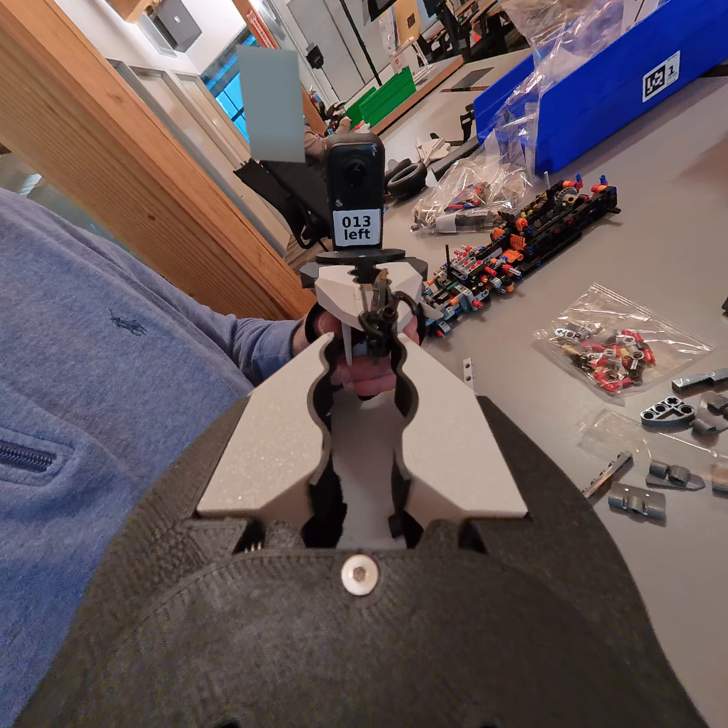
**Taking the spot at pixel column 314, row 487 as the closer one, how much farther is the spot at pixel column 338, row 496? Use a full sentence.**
Behind the spot at pixel column 314, row 487, at a greater camera distance, sits the spot at pixel column 338, row 496, by 23.3 centimeters.

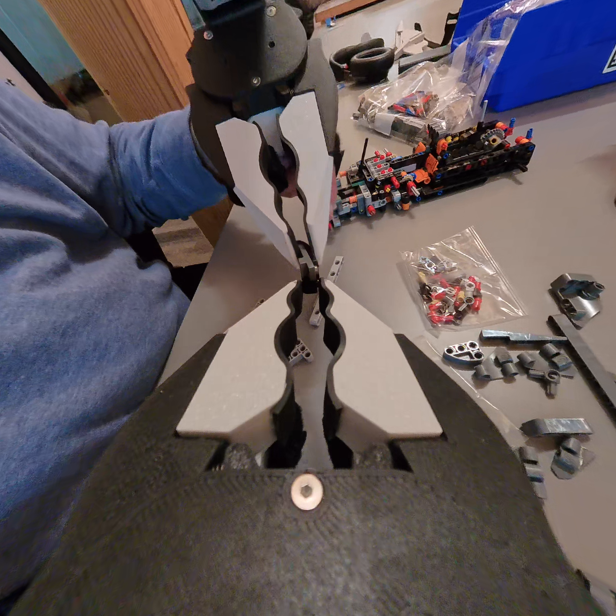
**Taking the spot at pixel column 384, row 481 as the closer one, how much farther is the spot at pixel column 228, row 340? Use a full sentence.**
Behind the spot at pixel column 384, row 481, at a greater camera distance, sits the spot at pixel column 228, row 340, by 4.0 centimeters.

